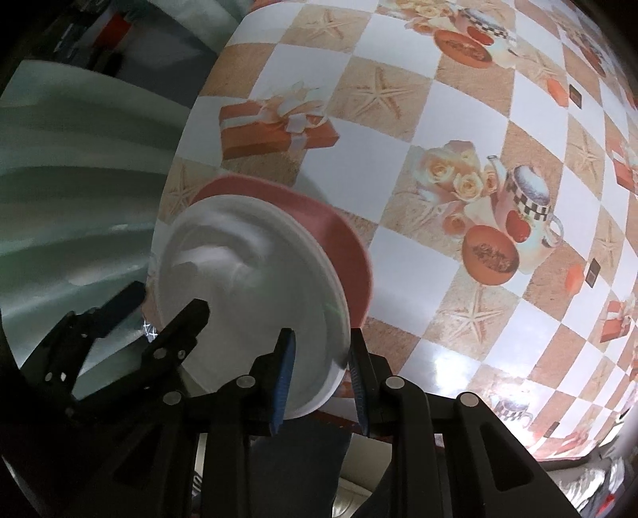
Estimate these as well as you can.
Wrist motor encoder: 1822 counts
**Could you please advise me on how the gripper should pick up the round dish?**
Grip it gently by the rim and keep it level as you lift.

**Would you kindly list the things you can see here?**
I can see a white round dish, a pink dish beneath it, a table with a patterned covering, a pale green curtain and black gripper fingers.

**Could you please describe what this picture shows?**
A black gripper reaches towards a white dish resting on a pink one at the edge of a table with a checked, flower-patterned covering, beside a pale green curtain.

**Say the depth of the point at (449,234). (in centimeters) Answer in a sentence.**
From where the picture was taken, the point at (449,234) is about 17 cm away.

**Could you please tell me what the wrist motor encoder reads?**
It reads 1822 counts.

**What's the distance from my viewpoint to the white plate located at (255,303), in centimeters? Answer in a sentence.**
The white plate located at (255,303) sits 17 cm from the camera.

